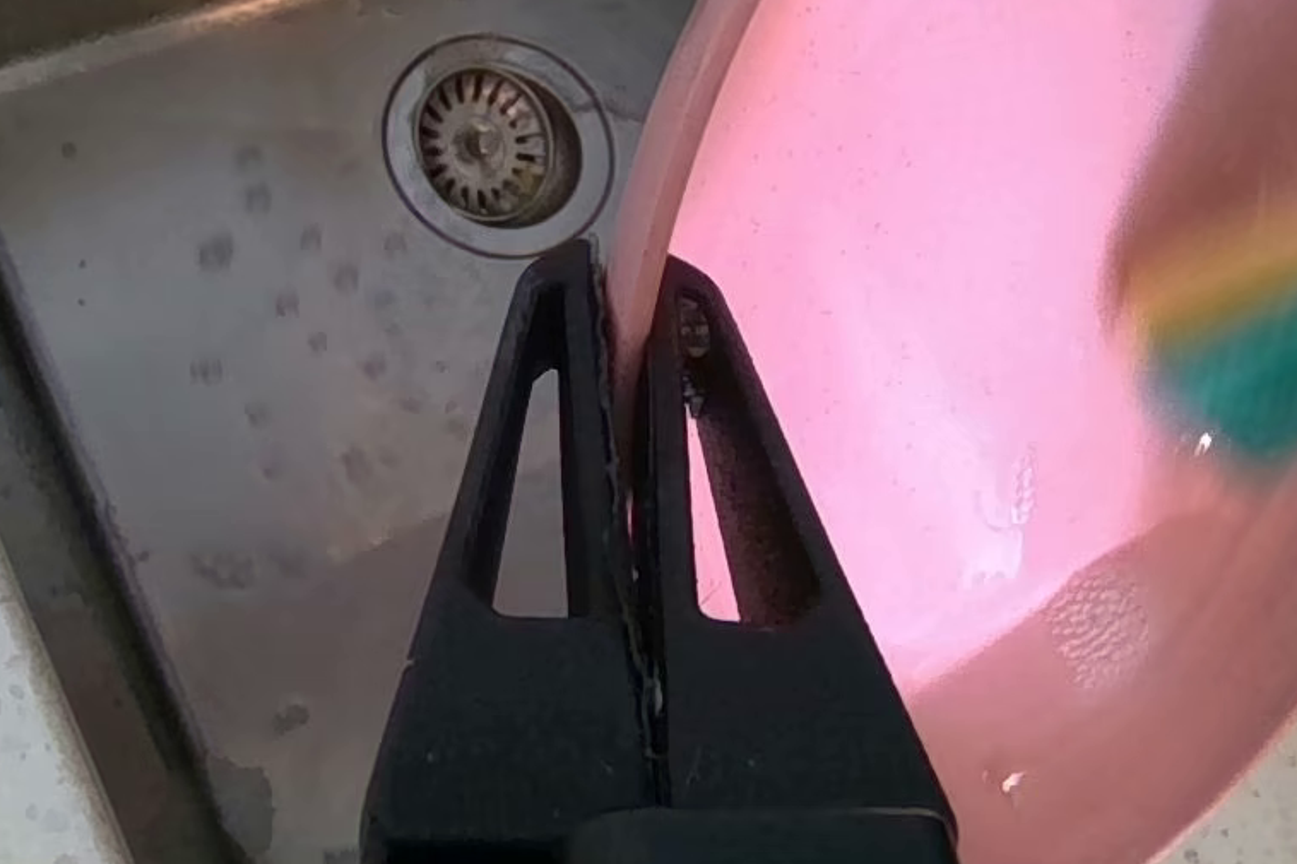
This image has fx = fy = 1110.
The drain at pixel (495, 118) less wide than 8 cm? Reply YES or NO. NO.
